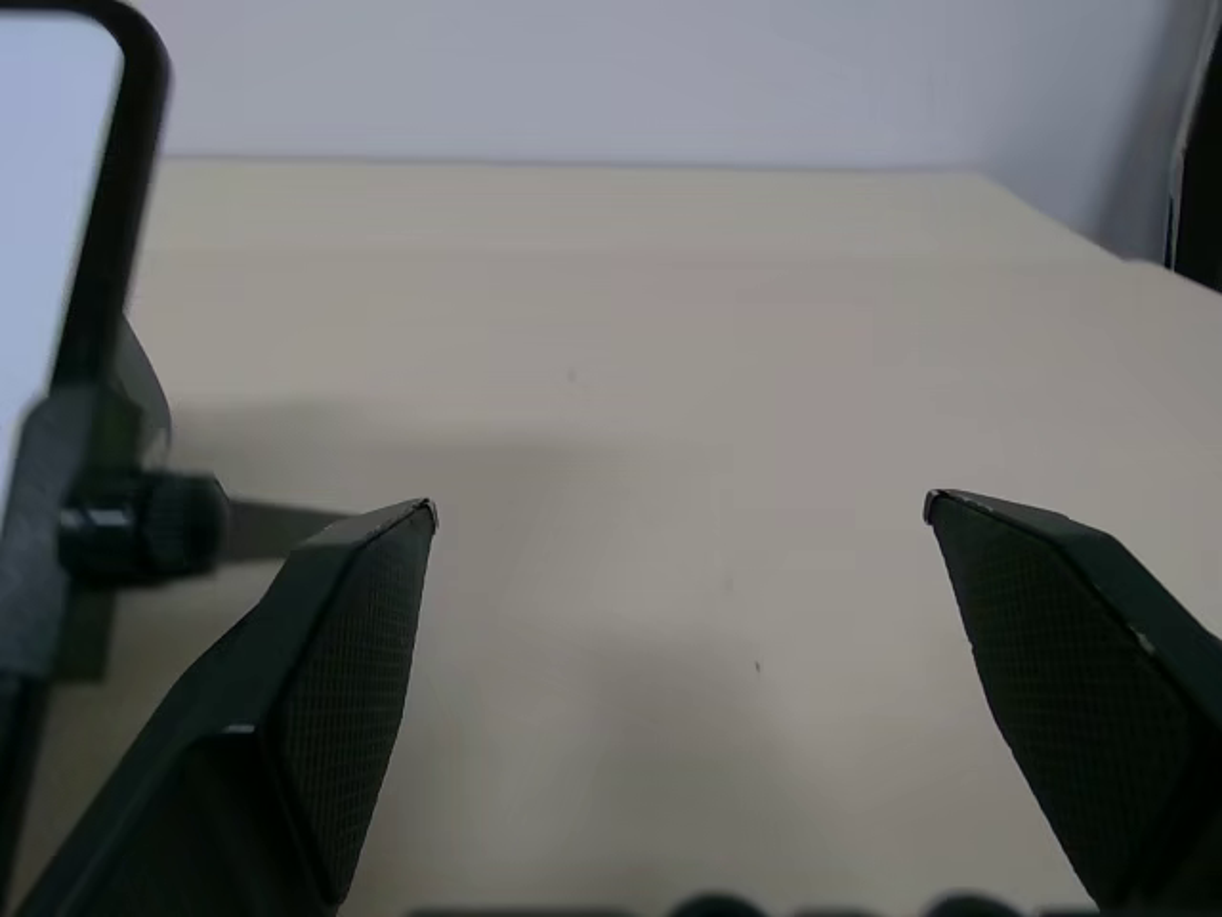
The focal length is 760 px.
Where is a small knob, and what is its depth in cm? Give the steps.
Position in the image: (134, 526)
Endpoints: (144, 474), (144, 583)
Span in pixels = 583 - 474 = 109 px
Real span ≈ 1.1 cm
Depth = focal length * real span / span in pixels = 760 * 1.1 / 109 = 7.7 cm
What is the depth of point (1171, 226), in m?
0.554
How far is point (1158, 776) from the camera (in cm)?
6.2
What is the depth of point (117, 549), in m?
0.075
